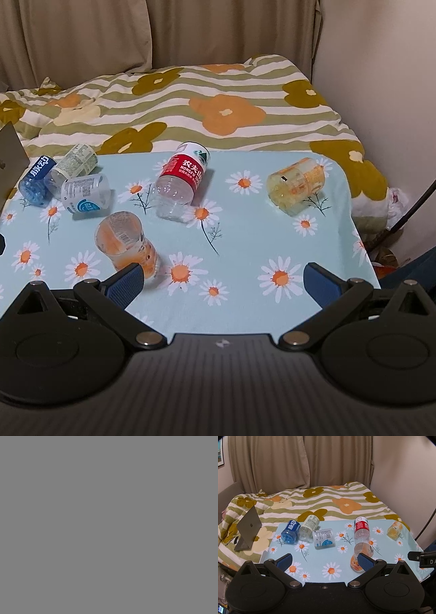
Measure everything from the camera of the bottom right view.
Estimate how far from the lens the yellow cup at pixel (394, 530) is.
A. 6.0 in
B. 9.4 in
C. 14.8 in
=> C.
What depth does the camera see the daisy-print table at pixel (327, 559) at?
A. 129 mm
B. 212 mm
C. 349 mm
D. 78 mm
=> C.
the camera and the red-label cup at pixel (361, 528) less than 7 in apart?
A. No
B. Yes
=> A.
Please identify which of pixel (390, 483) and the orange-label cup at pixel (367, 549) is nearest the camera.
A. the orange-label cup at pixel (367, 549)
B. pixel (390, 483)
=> A.
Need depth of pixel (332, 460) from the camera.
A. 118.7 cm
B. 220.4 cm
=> A.
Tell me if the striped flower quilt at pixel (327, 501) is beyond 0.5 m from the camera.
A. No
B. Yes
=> B.
